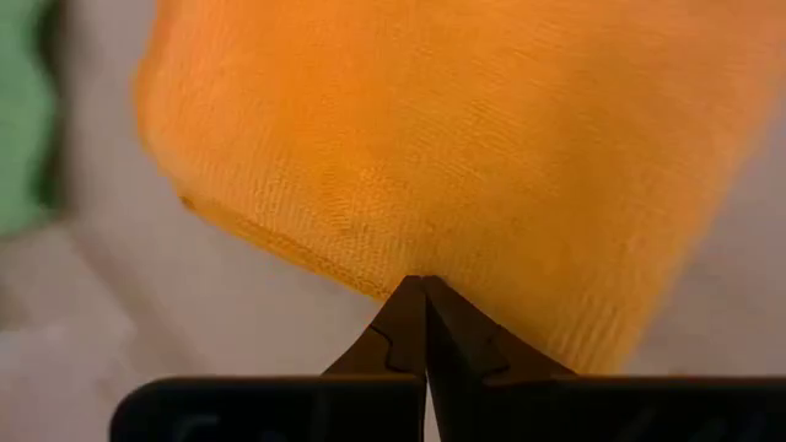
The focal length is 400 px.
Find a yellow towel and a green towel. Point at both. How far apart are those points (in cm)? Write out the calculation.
Yellow towel: pixel (489, 143), depth ≈ 10.9 cm
Green towel: pixel (26, 87), depth ≈ 16.0 cm
Gap in the image plane ≈ 17.7 cm
Depth gap = 16.0 - 10.9 = 5.1 cm
Total distance = √(gap in the image plane² + depth gap²) = √(17.7² + 5.1²) = 18.4 cm
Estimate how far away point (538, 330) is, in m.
0.107
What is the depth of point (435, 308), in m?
0.084
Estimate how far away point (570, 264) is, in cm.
10.4
